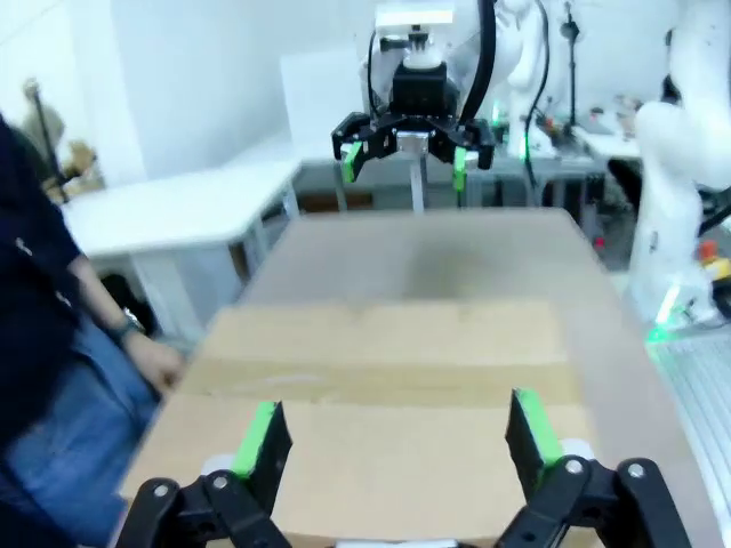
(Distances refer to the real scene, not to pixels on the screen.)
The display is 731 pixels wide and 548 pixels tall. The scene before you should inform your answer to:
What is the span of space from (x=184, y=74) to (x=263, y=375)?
78.65 inches

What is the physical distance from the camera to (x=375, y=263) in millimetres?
691

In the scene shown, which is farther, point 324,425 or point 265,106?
point 265,106

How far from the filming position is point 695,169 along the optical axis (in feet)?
1.59

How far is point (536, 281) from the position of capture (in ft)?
1.95

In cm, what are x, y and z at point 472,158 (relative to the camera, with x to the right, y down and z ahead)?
(9.4, -10.8, 34.7)

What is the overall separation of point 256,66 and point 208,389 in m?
2.76

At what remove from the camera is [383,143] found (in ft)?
1.28

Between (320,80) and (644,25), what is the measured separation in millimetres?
2533

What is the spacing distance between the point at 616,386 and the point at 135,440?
621 mm

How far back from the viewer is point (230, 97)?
88.03 inches

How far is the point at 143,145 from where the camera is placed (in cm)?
157.1

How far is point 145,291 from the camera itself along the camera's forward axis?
74.18 inches

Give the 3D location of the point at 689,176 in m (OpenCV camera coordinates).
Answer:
(0.525, -0.169, 0.513)

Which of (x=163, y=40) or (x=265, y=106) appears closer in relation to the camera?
(x=163, y=40)

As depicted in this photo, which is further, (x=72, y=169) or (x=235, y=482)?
(x=72, y=169)

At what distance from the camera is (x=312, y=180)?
297.3 centimetres

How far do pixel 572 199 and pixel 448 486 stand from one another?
2.02 meters

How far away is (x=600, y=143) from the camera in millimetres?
1559

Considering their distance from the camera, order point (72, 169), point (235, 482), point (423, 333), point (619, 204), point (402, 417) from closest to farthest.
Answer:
point (235, 482) → point (402, 417) → point (423, 333) → point (72, 169) → point (619, 204)

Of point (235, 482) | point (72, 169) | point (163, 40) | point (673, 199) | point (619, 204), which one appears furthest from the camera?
point (619, 204)

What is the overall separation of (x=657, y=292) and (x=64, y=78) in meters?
3.21

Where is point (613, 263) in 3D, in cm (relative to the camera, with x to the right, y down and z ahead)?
(128.8, -8.9, 189.3)
